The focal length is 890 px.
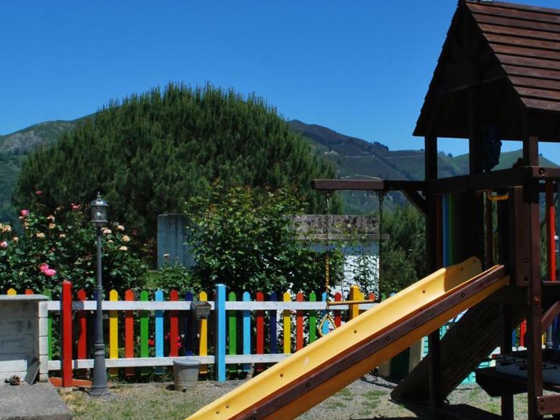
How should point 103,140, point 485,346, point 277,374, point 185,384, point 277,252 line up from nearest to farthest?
1. point 277,374
2. point 485,346
3. point 185,384
4. point 277,252
5. point 103,140

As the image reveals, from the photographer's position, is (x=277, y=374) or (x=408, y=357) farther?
(x=408, y=357)

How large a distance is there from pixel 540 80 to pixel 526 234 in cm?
127

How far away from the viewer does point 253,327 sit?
13.3 metres

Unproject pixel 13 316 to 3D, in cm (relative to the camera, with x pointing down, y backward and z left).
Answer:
(138, -1176, 343)

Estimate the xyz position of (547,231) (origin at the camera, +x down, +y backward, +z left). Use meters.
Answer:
(0.18, -7.23, -2.22)

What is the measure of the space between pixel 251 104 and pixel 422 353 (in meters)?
26.0

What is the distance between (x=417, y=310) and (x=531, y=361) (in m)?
0.98

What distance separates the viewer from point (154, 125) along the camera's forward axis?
36149 millimetres

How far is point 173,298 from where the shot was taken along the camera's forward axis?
12.8m

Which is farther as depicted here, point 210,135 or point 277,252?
point 210,135

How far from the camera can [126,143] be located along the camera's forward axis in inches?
1384

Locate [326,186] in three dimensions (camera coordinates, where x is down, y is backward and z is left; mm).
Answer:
(-222, -8325, -440)

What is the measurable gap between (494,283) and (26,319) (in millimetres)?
6945

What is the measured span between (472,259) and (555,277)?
32.4 inches

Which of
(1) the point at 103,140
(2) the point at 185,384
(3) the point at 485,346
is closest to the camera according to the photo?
(3) the point at 485,346

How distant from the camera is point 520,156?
23.6 ft

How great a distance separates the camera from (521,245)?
273 inches

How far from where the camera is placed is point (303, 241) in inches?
587

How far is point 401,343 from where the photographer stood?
6.90 metres

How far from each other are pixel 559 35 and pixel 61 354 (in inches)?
312

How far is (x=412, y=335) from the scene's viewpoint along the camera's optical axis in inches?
273

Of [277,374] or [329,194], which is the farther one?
[329,194]
